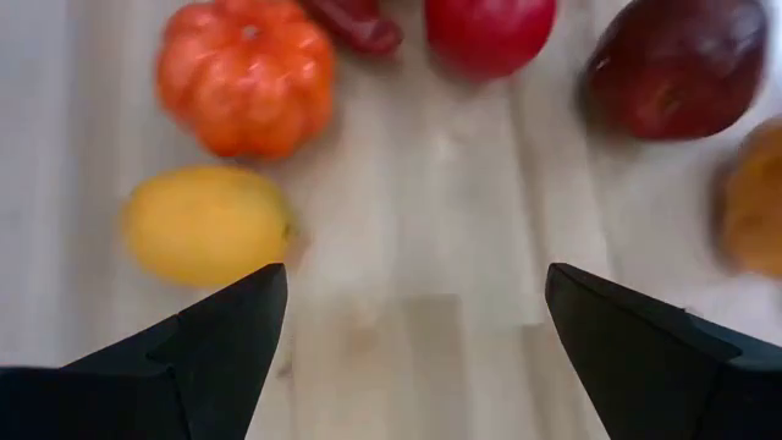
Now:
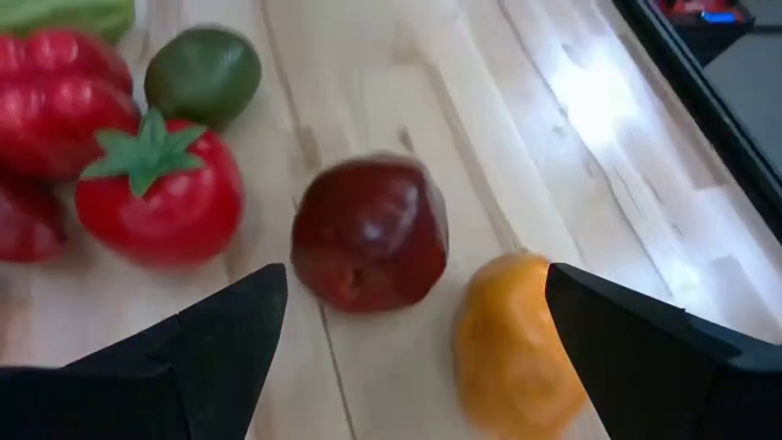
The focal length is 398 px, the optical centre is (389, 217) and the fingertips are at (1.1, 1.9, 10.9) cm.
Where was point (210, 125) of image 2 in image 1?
out of view
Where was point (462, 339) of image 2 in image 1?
[748, 181]
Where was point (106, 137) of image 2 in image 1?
out of view
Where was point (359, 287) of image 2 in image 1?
[662, 111]
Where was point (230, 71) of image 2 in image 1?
out of view
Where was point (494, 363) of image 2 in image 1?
out of view
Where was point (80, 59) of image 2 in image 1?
out of view
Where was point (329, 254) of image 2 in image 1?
[648, 72]
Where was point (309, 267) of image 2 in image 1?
[609, 89]
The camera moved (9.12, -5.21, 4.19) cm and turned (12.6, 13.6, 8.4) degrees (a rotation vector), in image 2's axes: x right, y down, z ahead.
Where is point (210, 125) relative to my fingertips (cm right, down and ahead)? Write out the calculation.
Same point in image 1: out of view, so can't triangulate
Estimated depth: about 22.0 cm
Right of the camera = (x - centre x) * depth / focal length = (210 - 389) * 22.0 / 398 = -9.9 cm
Down from the camera = (y - centre y) * depth / focal length = (125 - 217) * 22.0 / 398 = -5.1 cm
Offset = (right, down, depth) - fingertips = (-9.9, -5.1, 22.0) - (1.1, 1.9, 10.9) = (-11.0, -7.0, 11.1) cm
Between the fingers? no
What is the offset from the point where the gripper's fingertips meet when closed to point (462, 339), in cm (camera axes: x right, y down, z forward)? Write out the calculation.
Same point in image 1: (748, 181)
Lens distortion: small
Corrected for the turn = (748, 181) rotated by (-12.6, -13.6, -8.4) degrees = (602, 230)
Disparity in x = 602 - 462 = 140 px
Pixels from centre = 602 - 389 = 213 px
Depth = (focal length * move right - pixels from centre * move ahead) / disparity = (398 * 9.12 - 213 * 4.19) / 140 = (3629.76 - 892.47) / 140 = 2737.29 / 140 = 19.6 cm
Right of the camera = (x - centre x) * depth / focal length = (462 - 389) * 19.6 / 398 = 3.6 cm
Down from the camera = (y - centre y) * depth / focal length = (339 - 217) * 19.6 / 398 = 6.0 cm
Offset = (right, down, depth) - fingertips = (3.6, 6.0, 19.6) - (1.1, 1.9, 10.9) = (2.5, 4.1, 8.7) cm
Between the fingers? no
